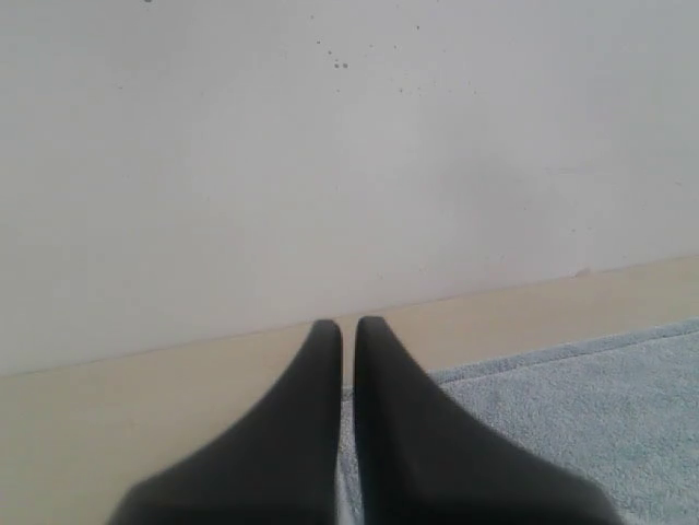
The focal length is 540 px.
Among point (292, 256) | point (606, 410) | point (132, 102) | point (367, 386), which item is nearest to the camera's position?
point (367, 386)

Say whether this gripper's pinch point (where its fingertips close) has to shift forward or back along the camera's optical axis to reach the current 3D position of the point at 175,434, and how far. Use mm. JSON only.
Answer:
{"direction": "forward", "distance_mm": 409}

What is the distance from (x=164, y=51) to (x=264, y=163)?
0.529 ft

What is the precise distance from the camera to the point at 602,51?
24.98 inches

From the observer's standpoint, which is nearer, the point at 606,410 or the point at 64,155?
the point at 606,410

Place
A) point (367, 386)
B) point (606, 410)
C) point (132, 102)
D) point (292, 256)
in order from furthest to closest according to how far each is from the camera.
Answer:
point (292, 256) > point (132, 102) > point (606, 410) > point (367, 386)

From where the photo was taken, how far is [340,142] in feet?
2.110

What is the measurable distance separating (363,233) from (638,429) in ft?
1.181

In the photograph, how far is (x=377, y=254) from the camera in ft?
2.262

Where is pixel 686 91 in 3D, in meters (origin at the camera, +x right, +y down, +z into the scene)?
(0.410, -0.177, 0.657)

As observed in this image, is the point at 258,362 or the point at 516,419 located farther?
the point at 258,362

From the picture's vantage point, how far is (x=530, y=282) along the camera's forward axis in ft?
2.371

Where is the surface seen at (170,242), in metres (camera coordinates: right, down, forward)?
(-0.215, 0.005, 0.657)

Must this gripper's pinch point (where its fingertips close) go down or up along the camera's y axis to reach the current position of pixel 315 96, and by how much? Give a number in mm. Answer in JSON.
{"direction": "up", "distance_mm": 196}

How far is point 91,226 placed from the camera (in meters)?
0.642

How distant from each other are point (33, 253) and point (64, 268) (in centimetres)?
3.8

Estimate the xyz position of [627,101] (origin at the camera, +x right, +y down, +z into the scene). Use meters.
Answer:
(0.338, -0.165, 0.656)

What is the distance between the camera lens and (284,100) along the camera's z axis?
2.046 ft

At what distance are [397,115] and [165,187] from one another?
0.287 m

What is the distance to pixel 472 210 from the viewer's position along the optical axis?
26.89 inches

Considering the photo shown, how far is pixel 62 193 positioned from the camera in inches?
24.68

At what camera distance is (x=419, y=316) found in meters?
0.686

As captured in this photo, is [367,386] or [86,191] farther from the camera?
[86,191]

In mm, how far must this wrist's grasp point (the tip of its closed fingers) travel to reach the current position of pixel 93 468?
484

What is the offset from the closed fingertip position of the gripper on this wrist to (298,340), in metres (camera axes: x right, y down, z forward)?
(-0.063, 0.097, 0.554)

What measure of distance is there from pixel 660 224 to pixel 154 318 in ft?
2.192

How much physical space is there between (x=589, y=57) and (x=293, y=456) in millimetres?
683
